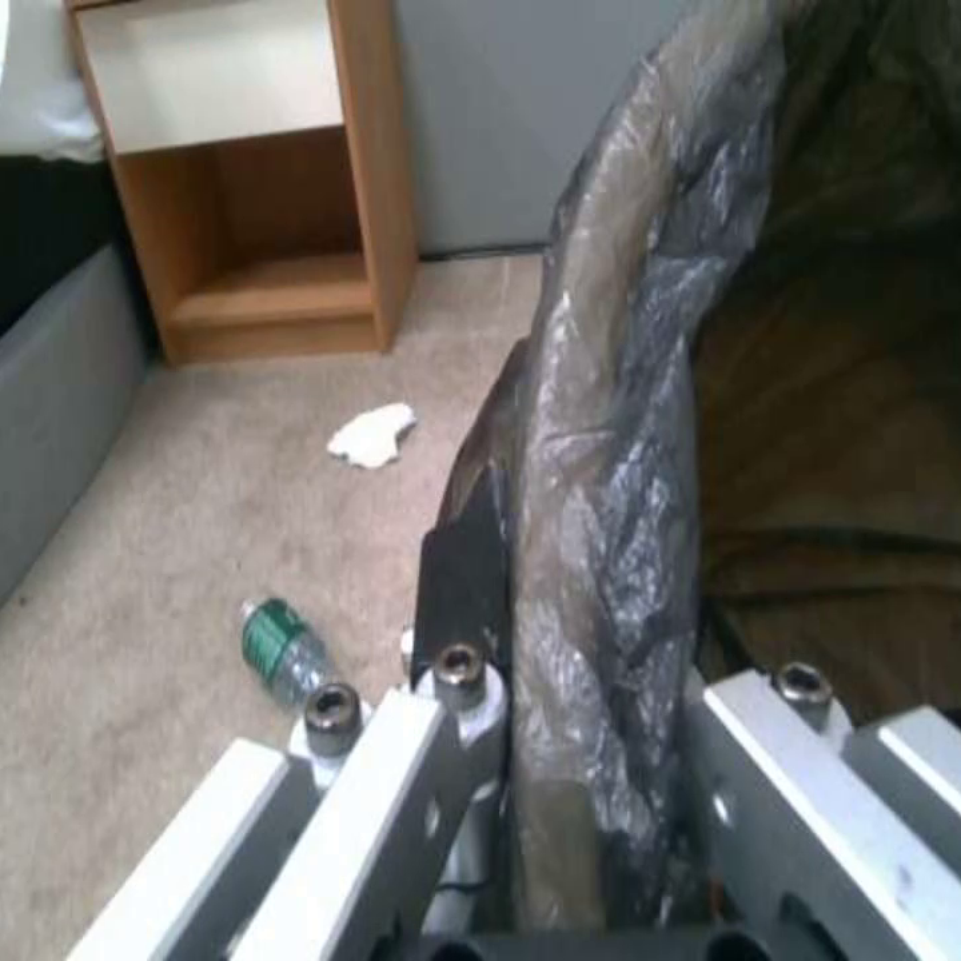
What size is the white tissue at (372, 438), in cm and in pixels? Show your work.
Real span ~ 11.4 cm
Endpoints: (339, 457), (414, 416)
Apparent span = sqrt((414 - 339)**2 + (457 - 416)**2) = 85 px
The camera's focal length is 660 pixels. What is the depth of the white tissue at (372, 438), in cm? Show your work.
Depth = focal length * real span / apparent span = 660 * 11.4 / 85 = 88.5 cm
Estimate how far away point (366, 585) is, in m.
0.723
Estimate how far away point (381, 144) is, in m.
1.060
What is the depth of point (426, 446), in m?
0.900
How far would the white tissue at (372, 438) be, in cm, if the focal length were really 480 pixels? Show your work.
Depth = focal length * real span / apparent span = 480 * 11.4 / 85 = 64.4 cm
